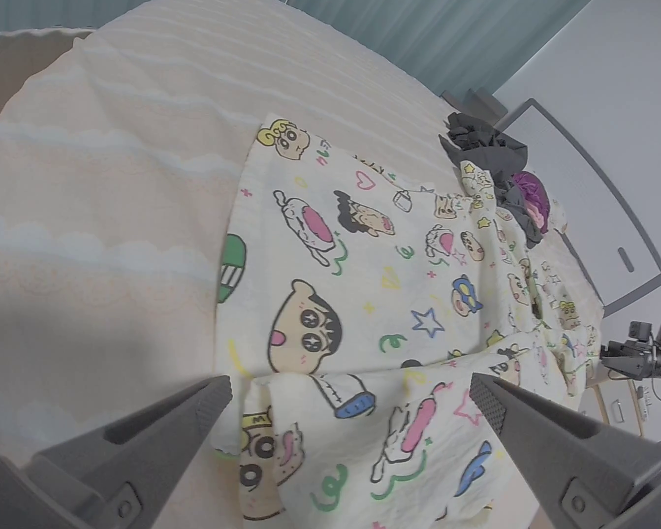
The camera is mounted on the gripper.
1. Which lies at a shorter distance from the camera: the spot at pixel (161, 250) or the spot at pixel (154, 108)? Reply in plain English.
The spot at pixel (161, 250) is nearer.
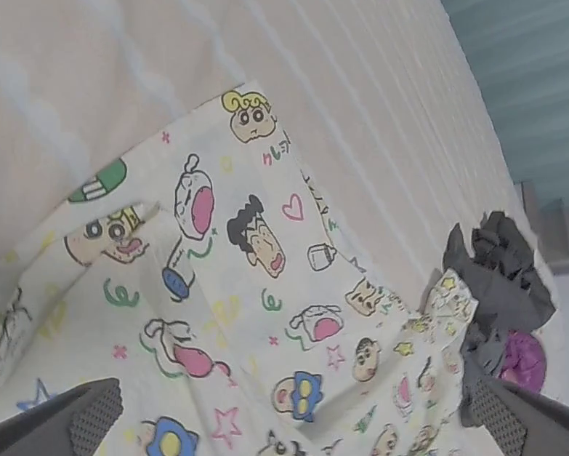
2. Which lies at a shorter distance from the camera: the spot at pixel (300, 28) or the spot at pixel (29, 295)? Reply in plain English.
The spot at pixel (29, 295) is nearer.
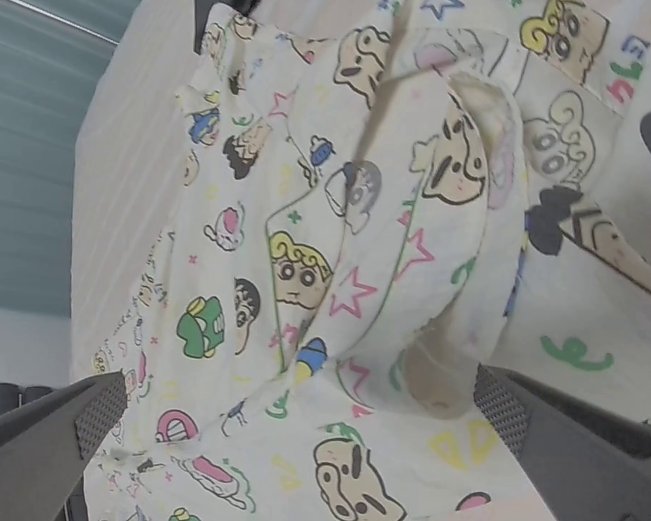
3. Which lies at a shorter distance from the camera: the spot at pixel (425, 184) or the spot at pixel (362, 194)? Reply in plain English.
The spot at pixel (425, 184) is nearer.
